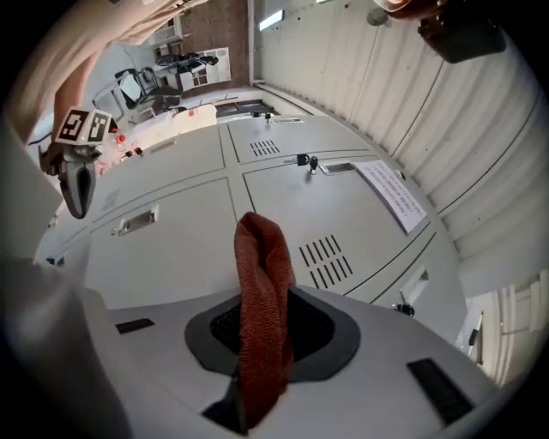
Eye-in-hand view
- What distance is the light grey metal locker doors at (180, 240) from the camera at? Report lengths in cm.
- About 17.3 cm.
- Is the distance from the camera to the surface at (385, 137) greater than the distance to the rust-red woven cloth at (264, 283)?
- Yes.
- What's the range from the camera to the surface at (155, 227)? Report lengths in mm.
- About 179 mm.
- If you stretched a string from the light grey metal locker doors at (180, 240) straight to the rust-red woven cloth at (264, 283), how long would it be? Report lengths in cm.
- About 16.4 cm.
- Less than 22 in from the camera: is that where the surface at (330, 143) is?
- Yes.
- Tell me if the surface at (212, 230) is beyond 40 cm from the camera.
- No.
